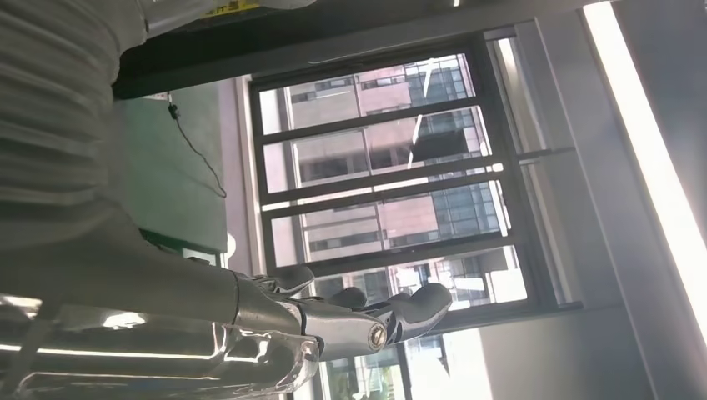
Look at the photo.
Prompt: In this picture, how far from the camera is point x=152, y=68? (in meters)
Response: About 0.435 meters.

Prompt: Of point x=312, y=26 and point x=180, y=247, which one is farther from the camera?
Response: Point x=180, y=247.

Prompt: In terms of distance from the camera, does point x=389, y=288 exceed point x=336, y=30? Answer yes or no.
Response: Yes.

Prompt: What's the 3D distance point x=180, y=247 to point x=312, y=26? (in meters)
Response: About 0.391 meters.

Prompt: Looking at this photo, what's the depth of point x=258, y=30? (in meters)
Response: About 0.433 meters.

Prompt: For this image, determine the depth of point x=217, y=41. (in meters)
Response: About 0.435 meters.

